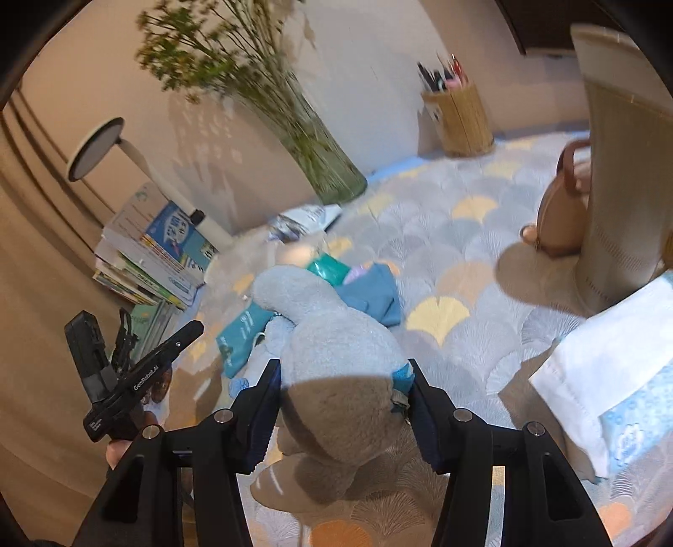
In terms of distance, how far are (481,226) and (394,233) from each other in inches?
4.29

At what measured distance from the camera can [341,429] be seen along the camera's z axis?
9.3cm

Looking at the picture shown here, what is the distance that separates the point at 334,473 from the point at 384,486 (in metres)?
0.088

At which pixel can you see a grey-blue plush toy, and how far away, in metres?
(332, 336), 0.108 metres

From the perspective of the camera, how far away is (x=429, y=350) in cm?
20.4

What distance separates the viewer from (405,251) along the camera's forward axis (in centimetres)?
28.6

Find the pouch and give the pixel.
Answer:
[242, 332]

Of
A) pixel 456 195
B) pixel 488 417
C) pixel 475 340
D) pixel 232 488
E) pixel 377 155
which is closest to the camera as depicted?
pixel 232 488

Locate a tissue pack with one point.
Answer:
(609, 386)

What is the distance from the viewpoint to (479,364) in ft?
0.569

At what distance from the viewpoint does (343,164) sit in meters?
0.409

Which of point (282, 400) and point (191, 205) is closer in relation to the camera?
point (282, 400)

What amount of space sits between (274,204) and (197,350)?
1.184 ft

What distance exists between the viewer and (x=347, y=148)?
1.417 feet

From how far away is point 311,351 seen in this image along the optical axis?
4.16 inches

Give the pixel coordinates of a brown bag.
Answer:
[559, 214]

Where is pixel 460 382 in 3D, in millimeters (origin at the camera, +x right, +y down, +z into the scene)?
(92, 64, 174)

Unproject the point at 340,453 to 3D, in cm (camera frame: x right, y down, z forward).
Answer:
(0.0, 6.3, 9.3)

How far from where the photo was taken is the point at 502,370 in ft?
0.523

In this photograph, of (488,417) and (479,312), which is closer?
(488,417)

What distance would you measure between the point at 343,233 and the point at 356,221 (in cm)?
2.7
